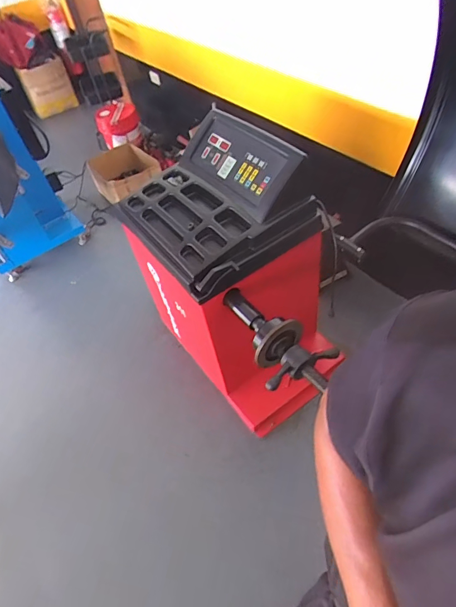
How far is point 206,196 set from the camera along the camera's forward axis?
4.587 ft

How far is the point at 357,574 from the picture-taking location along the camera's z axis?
376mm

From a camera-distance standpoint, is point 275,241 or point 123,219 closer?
point 275,241

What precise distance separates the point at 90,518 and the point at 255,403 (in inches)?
30.10

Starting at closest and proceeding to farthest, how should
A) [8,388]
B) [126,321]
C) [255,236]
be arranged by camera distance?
[255,236] < [8,388] < [126,321]

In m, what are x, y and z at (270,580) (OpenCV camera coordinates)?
(0.155, 1.010, 1.464)

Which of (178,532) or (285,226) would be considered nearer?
(285,226)

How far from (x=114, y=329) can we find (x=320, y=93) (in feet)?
4.750

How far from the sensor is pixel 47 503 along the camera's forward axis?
1.532 metres

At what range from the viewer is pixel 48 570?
1.428m

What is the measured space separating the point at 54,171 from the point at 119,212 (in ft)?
4.518

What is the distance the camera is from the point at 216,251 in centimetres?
126.9

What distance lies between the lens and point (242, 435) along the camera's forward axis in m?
1.618

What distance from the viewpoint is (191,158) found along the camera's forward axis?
1460 millimetres

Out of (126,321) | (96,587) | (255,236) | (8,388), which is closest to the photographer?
(255,236)

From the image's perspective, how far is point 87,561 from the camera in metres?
1.473

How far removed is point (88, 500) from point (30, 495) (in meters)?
0.221

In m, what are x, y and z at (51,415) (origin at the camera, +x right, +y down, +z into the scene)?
(-0.756, 0.479, 1.724)

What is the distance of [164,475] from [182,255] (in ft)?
3.006

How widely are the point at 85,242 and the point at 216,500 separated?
5.626 feet

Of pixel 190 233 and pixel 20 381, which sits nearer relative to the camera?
pixel 190 233

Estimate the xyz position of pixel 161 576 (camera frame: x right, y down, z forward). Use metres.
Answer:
(-0.242, 1.000, 1.474)

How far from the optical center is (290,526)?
1517mm
